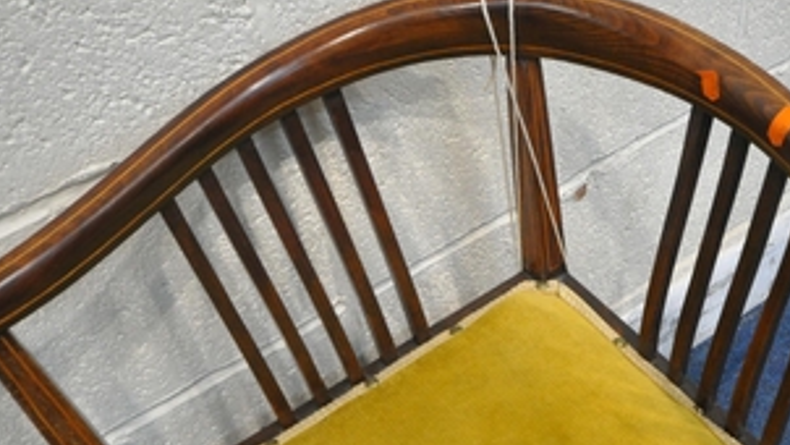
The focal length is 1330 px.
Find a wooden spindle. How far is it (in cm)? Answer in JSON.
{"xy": [673, 229], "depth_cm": 106.3}
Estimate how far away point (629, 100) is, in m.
1.322
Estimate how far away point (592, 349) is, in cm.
114.0
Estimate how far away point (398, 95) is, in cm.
112.6
